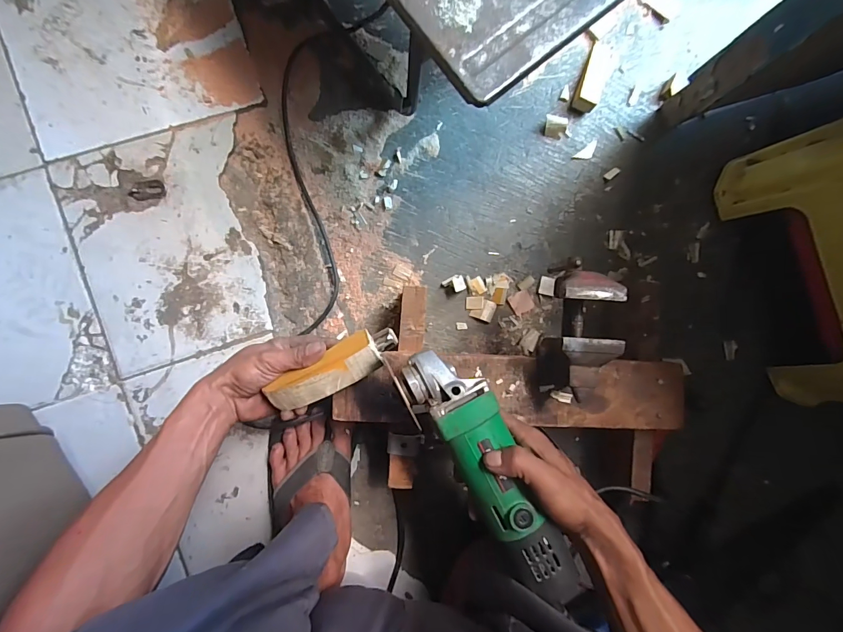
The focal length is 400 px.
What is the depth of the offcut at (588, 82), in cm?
56.2
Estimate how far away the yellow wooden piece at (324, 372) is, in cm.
41.8
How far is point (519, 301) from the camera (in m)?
0.566
